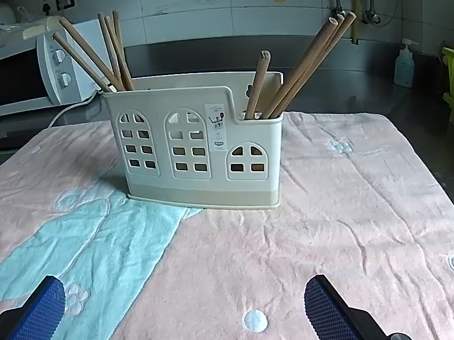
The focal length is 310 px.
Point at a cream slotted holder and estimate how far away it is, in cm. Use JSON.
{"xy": [187, 146], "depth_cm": 32.3}
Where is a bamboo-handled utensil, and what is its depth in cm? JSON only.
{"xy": [71, 51], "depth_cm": 29.1}
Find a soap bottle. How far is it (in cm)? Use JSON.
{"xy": [403, 69], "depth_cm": 74.0}
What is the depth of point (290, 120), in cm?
53.8
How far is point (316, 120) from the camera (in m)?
0.53
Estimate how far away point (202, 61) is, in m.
1.05
